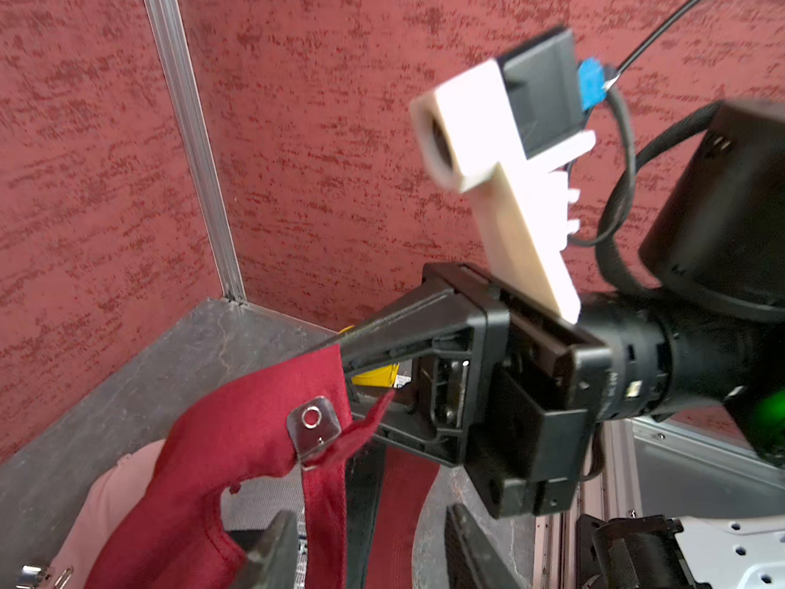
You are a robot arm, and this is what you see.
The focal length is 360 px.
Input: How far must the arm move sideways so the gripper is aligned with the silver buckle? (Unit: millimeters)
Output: 20 millimetres left
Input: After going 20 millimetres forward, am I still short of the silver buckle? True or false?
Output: true
